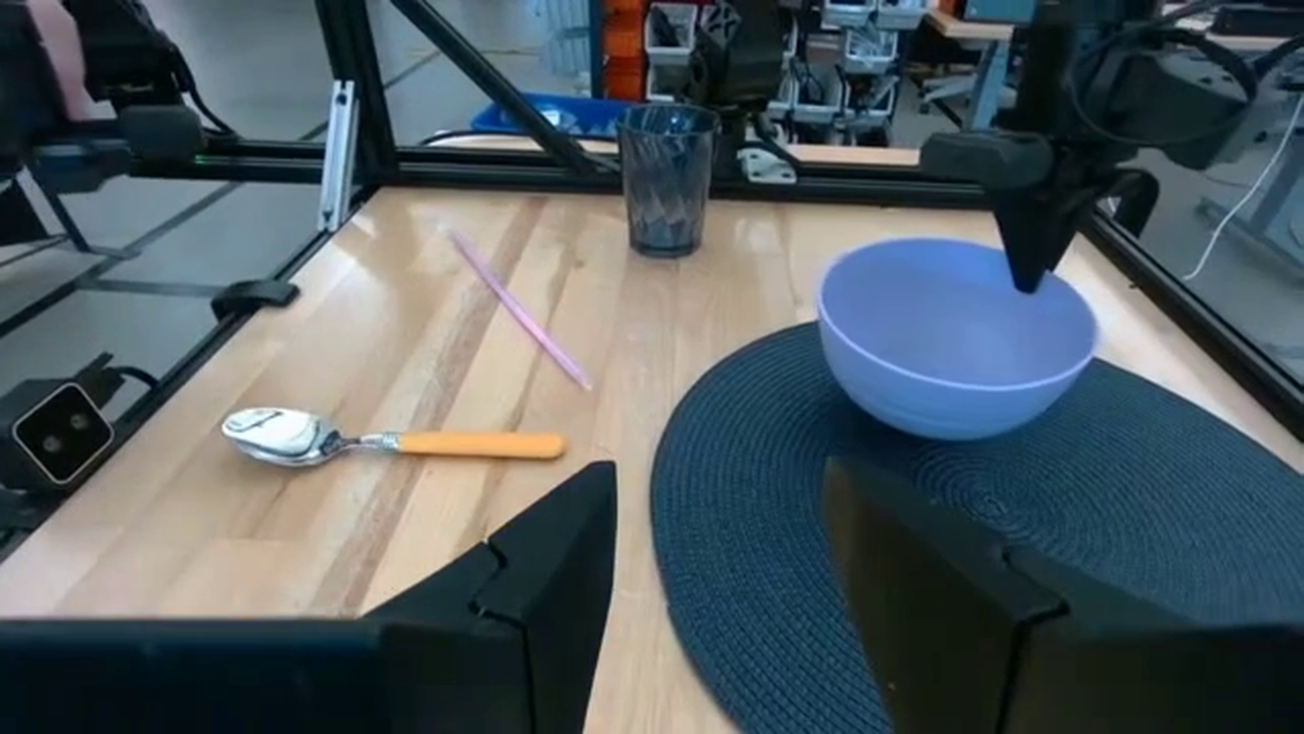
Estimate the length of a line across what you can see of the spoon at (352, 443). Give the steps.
Physical span ≈ 15.7 cm
Opposite edges: (222, 431), (504, 458)
Apparent span = √((504 − 222)² + (458 − 431)²) = 283 px
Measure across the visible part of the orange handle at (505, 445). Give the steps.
Physical span ≈ 9.8 cm
Opposite edges: (398, 445), (565, 445)
Apparent span = 565 − 398 = 167 px
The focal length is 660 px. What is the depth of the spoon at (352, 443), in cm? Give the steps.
Distance = focal length × physical span ÷ apparent span = 660 × 15.7 ÷ 283 = 36.6 cm
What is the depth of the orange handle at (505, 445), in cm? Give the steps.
Distance = focal length × physical span ÷ apparent span = 660 × 9.8 ÷ 167 = 38.7 cm
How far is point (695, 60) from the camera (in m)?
0.629
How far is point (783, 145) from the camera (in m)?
0.778
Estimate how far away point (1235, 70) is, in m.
0.289
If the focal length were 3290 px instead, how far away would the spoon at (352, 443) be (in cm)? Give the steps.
Distance = focal length × physical span ÷ apparent span = 3290 × 15.7 ÷ 283 = 182.5 cm
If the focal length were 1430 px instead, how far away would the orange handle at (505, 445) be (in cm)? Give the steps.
Distance = focal length × physical span ÷ apparent span = 1430 × 9.8 ÷ 167 = 83.9 cm
